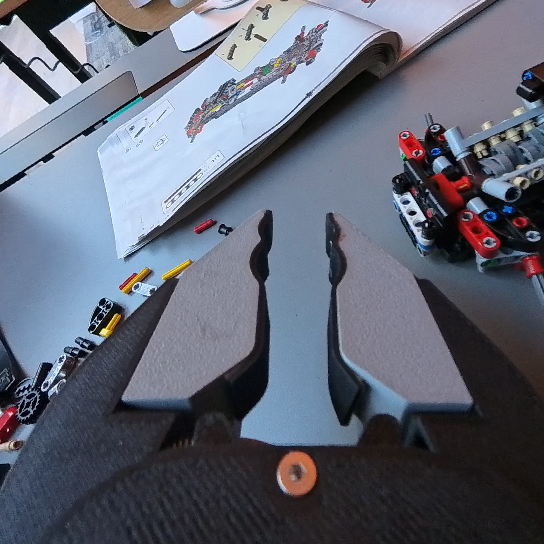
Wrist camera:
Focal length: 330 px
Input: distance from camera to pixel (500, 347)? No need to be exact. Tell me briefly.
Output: Roughly 5 inches from the viewpoint.
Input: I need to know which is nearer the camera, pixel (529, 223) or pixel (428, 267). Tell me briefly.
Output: Pixel (529, 223), by the look of it.
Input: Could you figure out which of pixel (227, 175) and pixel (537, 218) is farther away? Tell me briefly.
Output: Farther: pixel (227, 175)
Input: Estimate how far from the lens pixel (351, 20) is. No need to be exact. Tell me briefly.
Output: About 10 inches from the camera.
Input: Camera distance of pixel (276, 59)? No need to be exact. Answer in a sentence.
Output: I'd estimate 11 inches.
